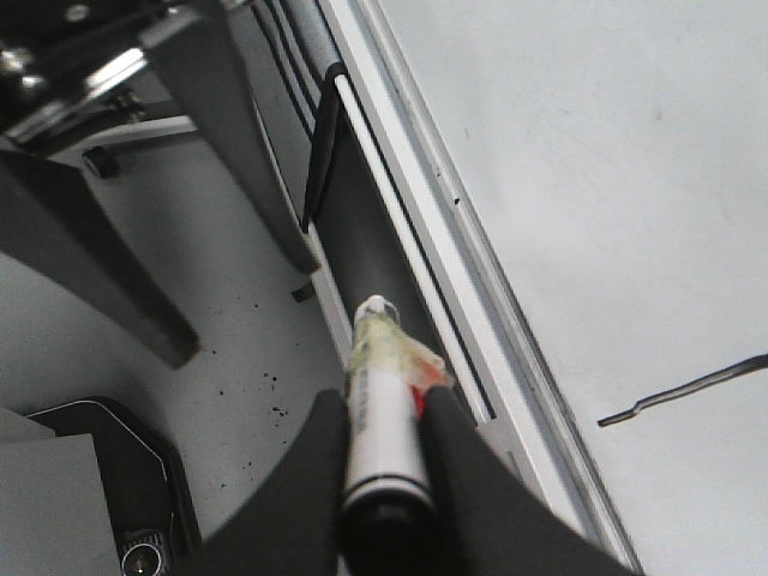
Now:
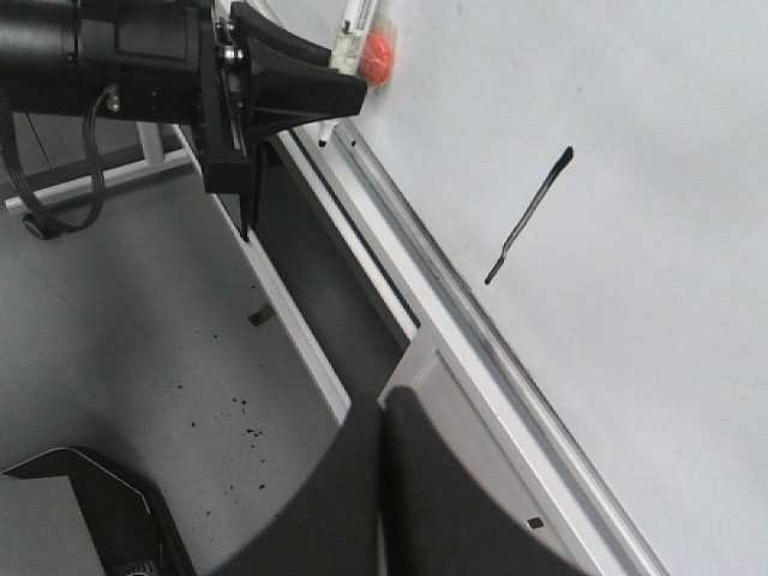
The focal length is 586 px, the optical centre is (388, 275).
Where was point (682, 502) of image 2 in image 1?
out of view
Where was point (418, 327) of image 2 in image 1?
[491, 417]
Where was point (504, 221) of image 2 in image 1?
[649, 377]
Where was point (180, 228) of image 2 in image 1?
[237, 187]
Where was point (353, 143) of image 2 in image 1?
[456, 200]
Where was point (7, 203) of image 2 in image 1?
hidden
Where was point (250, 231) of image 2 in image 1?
[310, 224]
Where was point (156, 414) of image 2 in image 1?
[186, 376]
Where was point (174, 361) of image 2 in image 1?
[212, 325]
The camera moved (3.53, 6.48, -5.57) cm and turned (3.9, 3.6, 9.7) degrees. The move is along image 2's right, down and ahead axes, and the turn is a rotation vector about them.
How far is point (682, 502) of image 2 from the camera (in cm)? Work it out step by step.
Same point in image 1: out of view, so can't triangulate
Depth ≈ 25.3 cm
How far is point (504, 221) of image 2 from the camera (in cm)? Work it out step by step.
Same point in image 1: (649, 377)
Lens distortion: small
Corrected for the turn = (649, 377) rotated by (-3.9, -3.6, -9.7) degrees = (625, 373)
Disparity in y = 373 − 221 = 152 px
Pixels from centre = 373 − 275 = 98 px
Depth = (focal length × move down − pixels from centre × move ahead) ÷ disparity = (586 × 6.48 − 98 × (-5.57)) ÷ 152 = (3797.28 − (-545.86)) ÷ 152 = 4343.14 ÷ 152 = 28.6 cm
